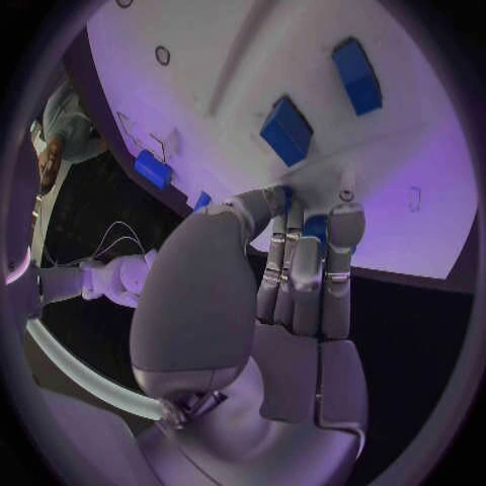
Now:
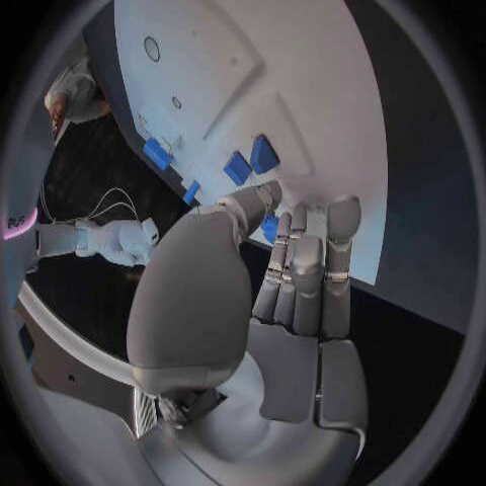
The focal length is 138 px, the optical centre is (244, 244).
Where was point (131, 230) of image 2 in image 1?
[134, 266]
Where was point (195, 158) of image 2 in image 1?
[200, 158]
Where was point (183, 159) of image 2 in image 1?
[185, 168]
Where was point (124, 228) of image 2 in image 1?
[127, 265]
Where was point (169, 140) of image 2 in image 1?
[160, 136]
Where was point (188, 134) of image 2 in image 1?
[187, 117]
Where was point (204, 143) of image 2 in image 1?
[211, 123]
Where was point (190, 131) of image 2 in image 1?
[189, 107]
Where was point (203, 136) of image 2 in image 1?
[210, 106]
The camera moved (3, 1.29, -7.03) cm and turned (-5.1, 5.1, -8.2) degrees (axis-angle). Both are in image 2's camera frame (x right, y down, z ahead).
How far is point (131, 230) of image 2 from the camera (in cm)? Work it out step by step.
Same point in image 1: (134, 266)
Lens distortion: too large to triangulate
Estimated depth ≈ 33.3 cm
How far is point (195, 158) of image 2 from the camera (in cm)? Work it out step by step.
Same point in image 1: (200, 158)
Lens distortion: too large to triangulate
Estimated depth ≈ 20.4 cm
